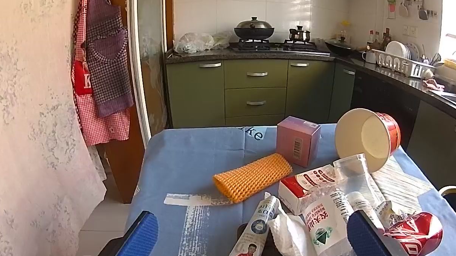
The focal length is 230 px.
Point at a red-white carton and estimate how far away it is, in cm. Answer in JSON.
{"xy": [304, 188], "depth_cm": 35.1}
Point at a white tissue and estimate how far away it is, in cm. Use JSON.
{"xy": [295, 241], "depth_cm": 23.5}
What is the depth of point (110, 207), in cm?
122.5
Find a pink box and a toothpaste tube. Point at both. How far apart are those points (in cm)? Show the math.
Pink box: pixel (298, 139), depth ≈ 44.0 cm
Toothpaste tube: pixel (251, 247), depth ≈ 24.3 cm
Difference in the image plane ≈ 15.9 cm
Depth difference = 44.0 − 24.3 = 19.7 cm
Distance = √(difference in the image plane² + depth difference²) = √(15.9² + 19.7²) = 25.3 cm
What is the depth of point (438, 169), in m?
0.808
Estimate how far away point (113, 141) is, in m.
1.066
